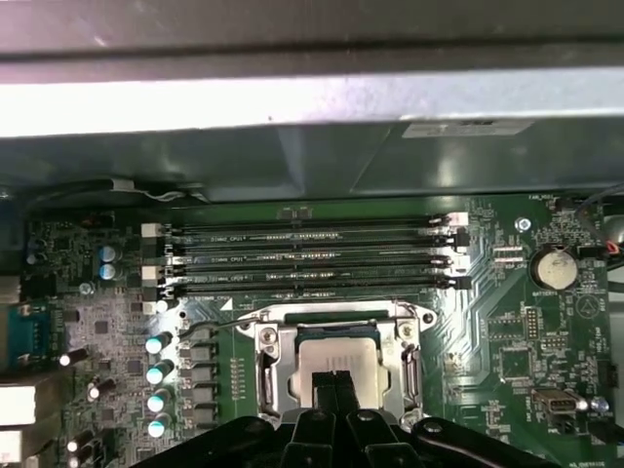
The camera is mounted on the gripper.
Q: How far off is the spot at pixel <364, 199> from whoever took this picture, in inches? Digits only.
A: 7.9
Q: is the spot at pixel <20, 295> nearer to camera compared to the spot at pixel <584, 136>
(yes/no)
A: no
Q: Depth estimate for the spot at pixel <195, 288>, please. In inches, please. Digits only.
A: 7.8
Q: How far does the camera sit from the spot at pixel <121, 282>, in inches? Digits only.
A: 7.9
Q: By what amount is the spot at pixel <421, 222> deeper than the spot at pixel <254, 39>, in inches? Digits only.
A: 5.8
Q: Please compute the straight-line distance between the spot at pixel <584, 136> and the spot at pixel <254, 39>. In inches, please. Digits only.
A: 3.9
